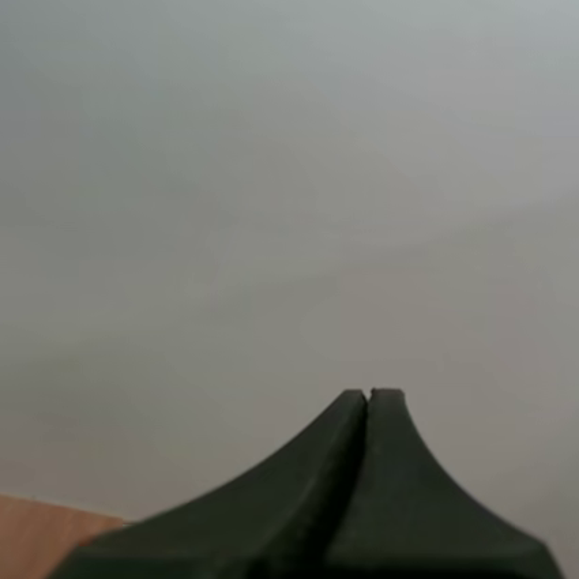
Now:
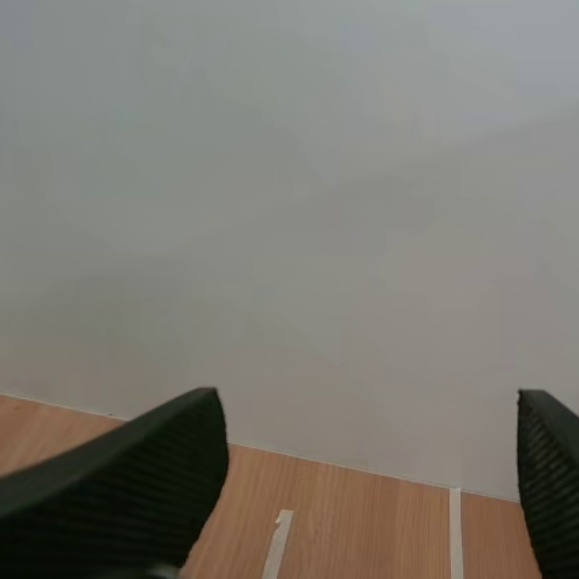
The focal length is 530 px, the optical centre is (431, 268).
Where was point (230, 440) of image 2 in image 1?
hidden
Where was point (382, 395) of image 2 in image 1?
hidden
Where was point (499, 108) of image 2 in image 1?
[432, 212]
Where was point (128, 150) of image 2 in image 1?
[89, 234]
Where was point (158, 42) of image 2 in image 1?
[130, 143]
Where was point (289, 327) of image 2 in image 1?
[230, 404]
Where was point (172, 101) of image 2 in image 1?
[136, 193]
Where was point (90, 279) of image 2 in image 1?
[32, 354]
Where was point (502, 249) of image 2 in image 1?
[434, 335]
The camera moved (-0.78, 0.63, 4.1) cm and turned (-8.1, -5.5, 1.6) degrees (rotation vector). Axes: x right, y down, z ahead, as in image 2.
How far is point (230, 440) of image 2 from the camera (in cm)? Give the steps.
Same point in image 1: hidden, so can't triangulate
Depth ≈ 52.3 cm
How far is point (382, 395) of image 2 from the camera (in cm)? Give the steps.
Same point in image 1: hidden, so can't triangulate
Depth ≈ 48.5 cm
